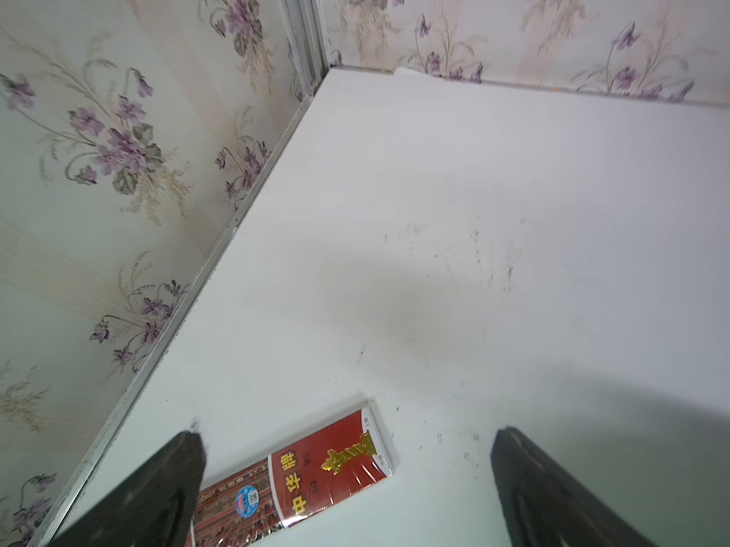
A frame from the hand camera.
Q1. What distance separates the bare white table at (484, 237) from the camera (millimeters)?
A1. 317 mm

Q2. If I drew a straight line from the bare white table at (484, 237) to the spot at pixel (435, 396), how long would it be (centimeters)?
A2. 15.6 cm

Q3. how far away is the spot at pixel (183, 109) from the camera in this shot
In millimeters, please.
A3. 317 mm

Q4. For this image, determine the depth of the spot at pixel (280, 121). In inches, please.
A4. 18.4 in

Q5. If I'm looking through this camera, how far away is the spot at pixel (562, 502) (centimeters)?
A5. 7.0 cm

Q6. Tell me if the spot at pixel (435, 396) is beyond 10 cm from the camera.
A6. yep

